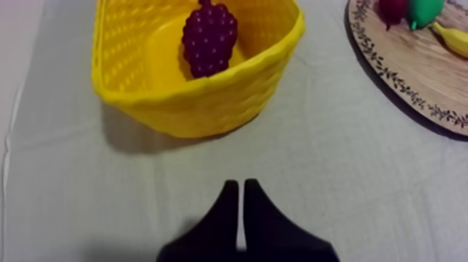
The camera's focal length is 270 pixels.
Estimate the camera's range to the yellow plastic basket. 320 millimetres
